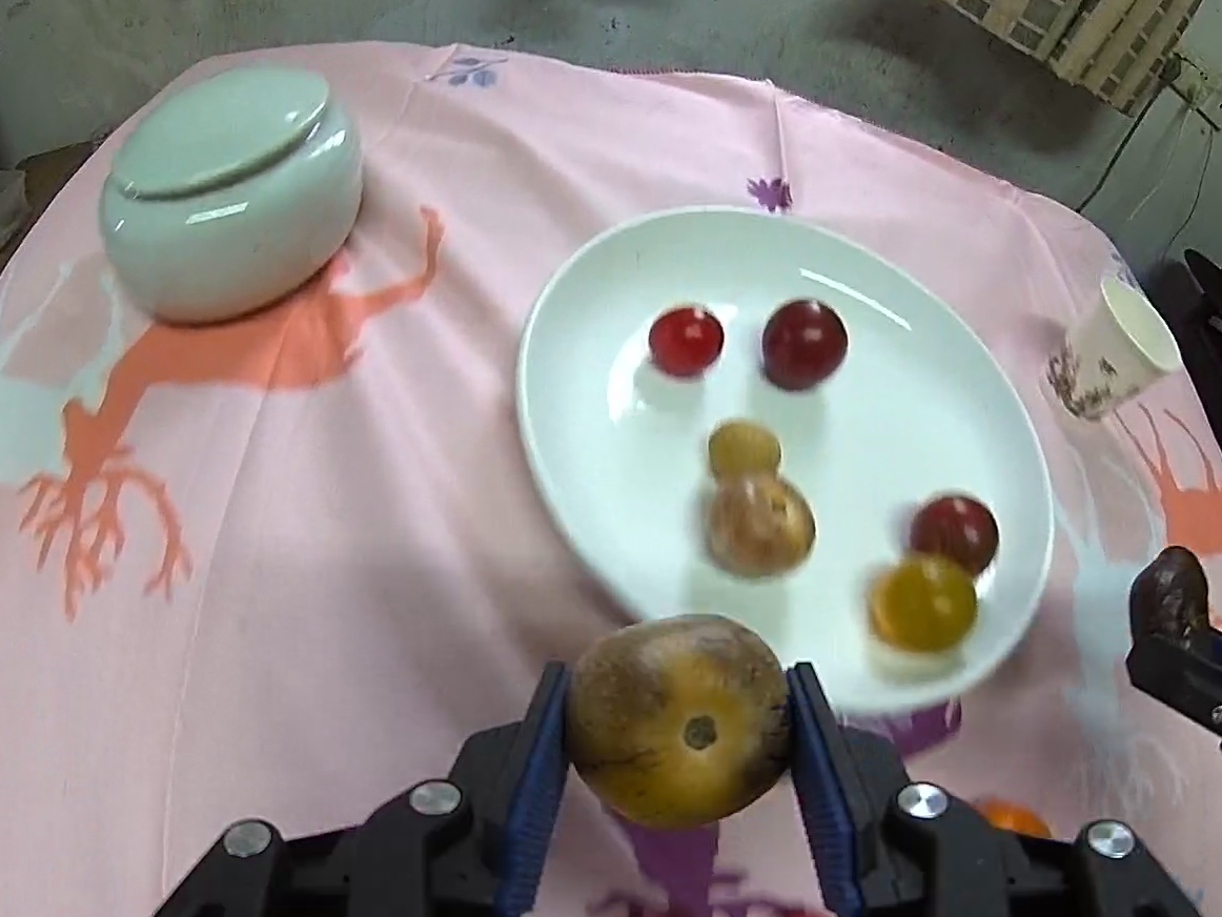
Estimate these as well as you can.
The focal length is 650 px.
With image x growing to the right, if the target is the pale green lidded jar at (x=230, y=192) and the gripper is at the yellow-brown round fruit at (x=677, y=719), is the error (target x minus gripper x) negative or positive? Negative.
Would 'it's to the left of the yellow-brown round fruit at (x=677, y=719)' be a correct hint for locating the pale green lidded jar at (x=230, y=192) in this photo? Yes.
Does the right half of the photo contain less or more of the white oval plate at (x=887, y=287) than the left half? More.
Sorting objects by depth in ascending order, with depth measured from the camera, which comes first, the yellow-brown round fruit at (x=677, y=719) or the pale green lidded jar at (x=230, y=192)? The yellow-brown round fruit.
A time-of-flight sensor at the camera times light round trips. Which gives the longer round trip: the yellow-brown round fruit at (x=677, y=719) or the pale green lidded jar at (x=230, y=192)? The pale green lidded jar.
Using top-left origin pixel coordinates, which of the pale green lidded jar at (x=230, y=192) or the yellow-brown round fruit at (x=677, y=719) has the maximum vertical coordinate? The yellow-brown round fruit.
